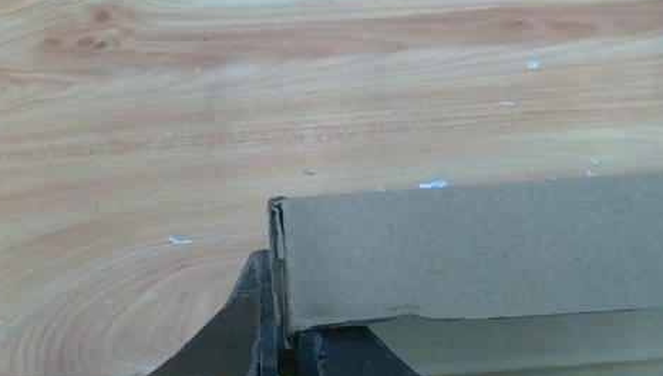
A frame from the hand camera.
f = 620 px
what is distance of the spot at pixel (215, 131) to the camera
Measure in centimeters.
19.5 cm
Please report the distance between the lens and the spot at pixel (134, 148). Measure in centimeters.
19.3 cm
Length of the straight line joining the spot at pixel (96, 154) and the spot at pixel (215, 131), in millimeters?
39 mm
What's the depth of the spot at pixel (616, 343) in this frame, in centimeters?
17.6 cm
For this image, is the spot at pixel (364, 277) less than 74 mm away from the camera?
no
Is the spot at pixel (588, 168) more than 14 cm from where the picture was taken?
yes
